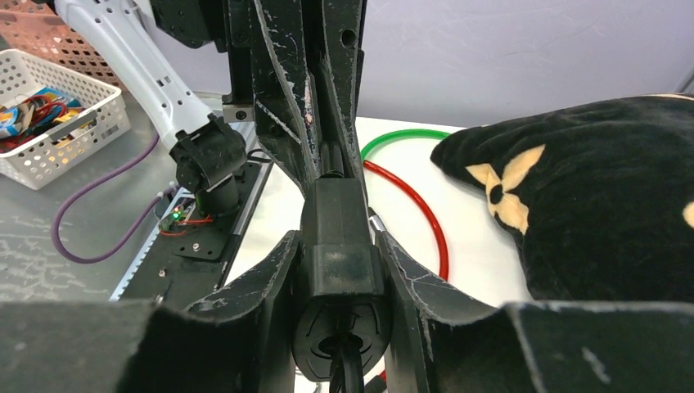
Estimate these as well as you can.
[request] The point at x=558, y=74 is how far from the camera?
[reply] 64.6 centimetres from the camera.
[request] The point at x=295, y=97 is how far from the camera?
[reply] 15.1 centimetres from the camera.
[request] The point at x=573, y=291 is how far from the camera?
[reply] 37.7 centimetres from the camera.
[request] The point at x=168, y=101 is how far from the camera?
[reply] 41.7 centimetres from the camera.
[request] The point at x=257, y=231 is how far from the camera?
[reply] 52.6 centimetres from the camera.
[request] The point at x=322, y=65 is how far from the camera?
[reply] 16.0 centimetres from the camera.
